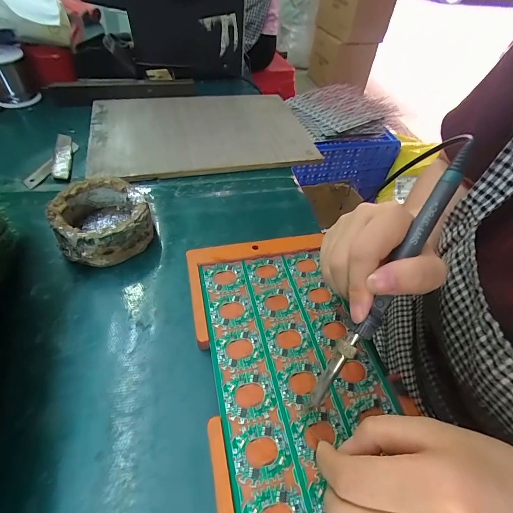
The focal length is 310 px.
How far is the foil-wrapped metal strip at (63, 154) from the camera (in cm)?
38.8
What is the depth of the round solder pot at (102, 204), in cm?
29.4
